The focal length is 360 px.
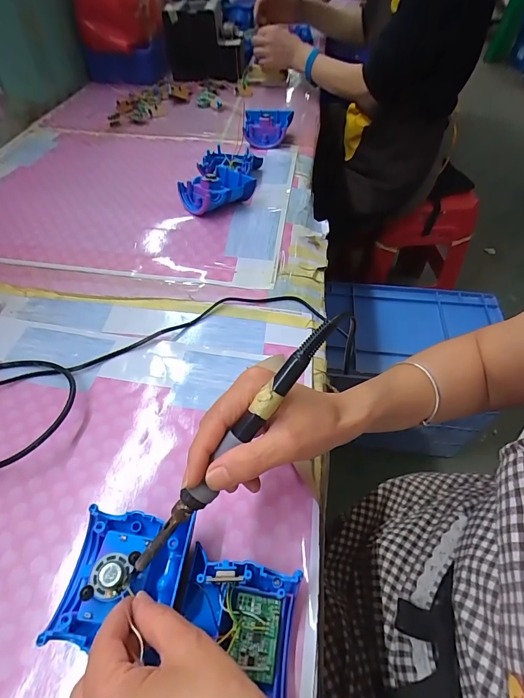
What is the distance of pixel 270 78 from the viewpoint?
0.95 meters

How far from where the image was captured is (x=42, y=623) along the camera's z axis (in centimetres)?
25.3

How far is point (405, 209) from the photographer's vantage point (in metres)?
1.03

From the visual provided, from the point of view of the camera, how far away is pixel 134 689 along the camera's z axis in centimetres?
15.9

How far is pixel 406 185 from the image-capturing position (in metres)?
0.92

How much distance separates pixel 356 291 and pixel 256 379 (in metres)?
0.77

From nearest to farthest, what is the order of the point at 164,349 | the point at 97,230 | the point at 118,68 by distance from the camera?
the point at 164,349 → the point at 97,230 → the point at 118,68

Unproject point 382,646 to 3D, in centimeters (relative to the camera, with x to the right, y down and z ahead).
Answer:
(12.1, 29.9, 36.0)

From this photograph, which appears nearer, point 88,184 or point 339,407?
point 339,407

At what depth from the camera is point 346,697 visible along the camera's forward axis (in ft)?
1.12

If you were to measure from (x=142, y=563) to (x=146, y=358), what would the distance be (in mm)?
208

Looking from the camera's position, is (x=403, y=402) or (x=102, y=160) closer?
(x=403, y=402)

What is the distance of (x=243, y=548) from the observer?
0.929 feet

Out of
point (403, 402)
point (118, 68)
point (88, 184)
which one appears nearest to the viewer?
point (403, 402)

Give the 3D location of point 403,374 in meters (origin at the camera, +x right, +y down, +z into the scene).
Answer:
(0.127, 0.022, 0.320)

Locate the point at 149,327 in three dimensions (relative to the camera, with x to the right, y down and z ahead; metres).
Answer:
(-0.131, -0.025, 0.420)

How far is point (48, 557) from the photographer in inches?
10.95

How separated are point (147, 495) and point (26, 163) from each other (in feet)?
2.07

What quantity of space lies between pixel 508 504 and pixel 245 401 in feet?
0.57

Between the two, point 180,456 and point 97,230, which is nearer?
point 180,456

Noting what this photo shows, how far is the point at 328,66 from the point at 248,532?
876 mm

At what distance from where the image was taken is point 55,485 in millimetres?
310

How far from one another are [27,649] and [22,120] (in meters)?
0.85
